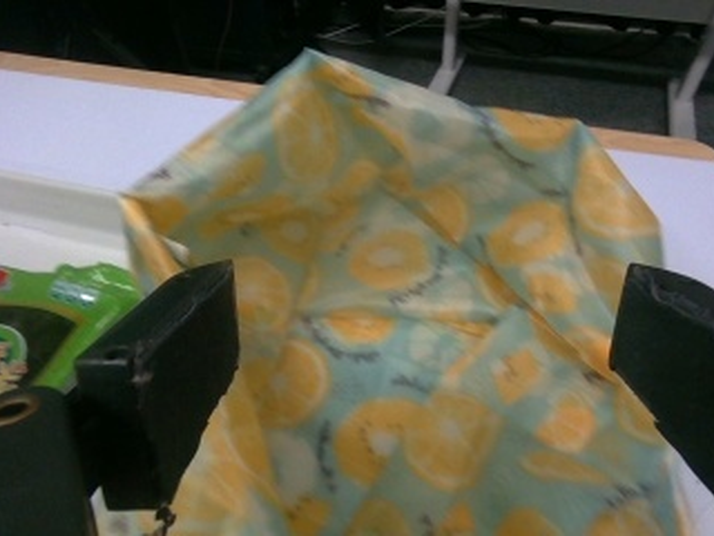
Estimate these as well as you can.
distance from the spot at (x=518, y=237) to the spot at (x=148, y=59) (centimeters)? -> Approx. 163.1 cm.
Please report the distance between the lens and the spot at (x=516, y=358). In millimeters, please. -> Approx. 223 mm.
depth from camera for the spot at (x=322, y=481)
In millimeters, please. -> Approx. 217 mm.
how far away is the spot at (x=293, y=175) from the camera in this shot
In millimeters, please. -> Approx. 222 mm.
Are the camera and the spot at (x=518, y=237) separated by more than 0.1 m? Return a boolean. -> True
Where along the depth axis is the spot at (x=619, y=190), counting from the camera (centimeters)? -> Approx. 21.9 cm.
